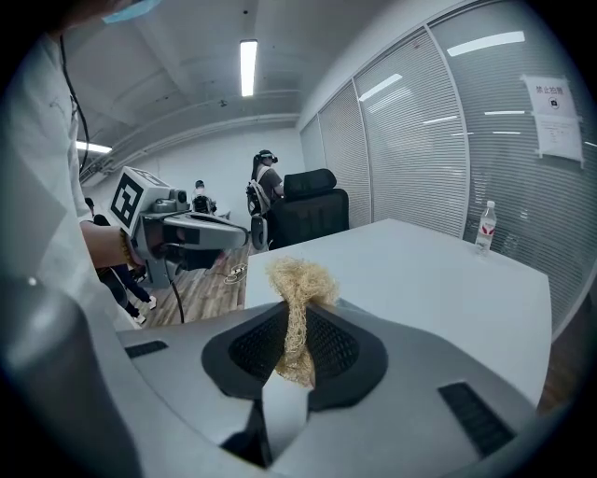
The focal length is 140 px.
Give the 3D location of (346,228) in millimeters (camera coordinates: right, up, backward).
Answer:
(315, 47, -926)

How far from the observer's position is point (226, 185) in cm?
299.3

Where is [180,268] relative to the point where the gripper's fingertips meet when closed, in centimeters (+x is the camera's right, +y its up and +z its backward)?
(-15.0, 0.9, -4.5)

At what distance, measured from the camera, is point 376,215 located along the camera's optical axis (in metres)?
1.606

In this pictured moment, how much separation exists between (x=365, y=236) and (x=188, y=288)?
222.8 centimetres

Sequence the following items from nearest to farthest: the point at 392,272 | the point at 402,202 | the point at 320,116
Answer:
1. the point at 392,272
2. the point at 402,202
3. the point at 320,116

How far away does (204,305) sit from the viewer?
1.298 m

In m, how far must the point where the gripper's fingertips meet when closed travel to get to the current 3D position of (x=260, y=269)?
0.502

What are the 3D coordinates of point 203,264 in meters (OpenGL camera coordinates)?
(-0.122, -0.038, -0.158)

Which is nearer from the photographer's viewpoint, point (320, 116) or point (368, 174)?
point (368, 174)

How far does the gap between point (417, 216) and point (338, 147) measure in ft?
4.922

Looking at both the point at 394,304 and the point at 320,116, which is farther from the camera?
the point at 320,116

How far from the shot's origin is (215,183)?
2909 millimetres

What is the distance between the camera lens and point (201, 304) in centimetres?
131.4

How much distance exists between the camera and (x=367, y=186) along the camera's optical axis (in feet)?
5.309

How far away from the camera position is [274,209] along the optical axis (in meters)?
0.839

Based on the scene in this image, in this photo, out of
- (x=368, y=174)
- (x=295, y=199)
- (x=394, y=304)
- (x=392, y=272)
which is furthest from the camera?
(x=368, y=174)

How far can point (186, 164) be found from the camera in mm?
2588

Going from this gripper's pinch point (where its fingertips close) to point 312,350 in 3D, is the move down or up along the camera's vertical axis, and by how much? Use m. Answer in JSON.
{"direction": "down", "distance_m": 0.031}

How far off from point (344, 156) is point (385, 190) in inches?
33.40

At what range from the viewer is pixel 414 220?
1.128 metres

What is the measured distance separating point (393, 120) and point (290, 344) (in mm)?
1721

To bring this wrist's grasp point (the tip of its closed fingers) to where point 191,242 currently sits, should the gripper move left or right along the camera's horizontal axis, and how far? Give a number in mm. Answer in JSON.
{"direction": "left", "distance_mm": 109}

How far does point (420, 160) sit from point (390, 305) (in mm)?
1289

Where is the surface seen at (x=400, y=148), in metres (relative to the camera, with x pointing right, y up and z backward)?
(0.946, 0.809, -1.040)

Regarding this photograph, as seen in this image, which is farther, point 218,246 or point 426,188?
point 426,188

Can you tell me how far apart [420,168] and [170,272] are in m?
1.560
